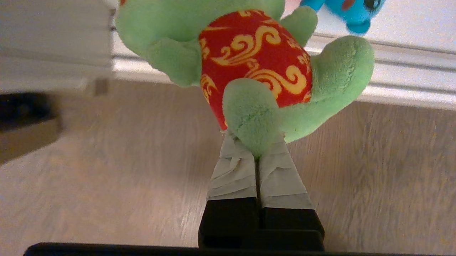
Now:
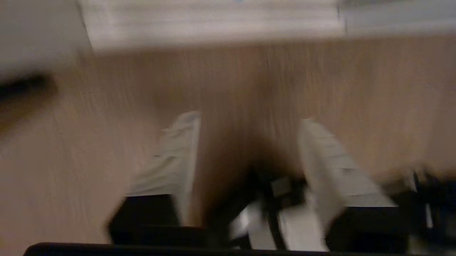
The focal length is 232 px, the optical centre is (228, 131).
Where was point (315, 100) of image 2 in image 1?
[432, 182]
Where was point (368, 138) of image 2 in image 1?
out of view
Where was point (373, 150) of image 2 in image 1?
out of view
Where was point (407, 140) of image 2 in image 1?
out of view
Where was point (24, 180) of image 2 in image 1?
out of view
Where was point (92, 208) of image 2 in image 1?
out of view
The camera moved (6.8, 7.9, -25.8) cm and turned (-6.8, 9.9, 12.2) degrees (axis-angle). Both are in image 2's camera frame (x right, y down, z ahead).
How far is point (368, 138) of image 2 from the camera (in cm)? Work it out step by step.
In image 1: out of view, so can't triangulate
Depth by eye ≈ 107.0 cm
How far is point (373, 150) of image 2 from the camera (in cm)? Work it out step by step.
In image 1: out of view, so can't triangulate
Depth by eye ≈ 109.0 cm
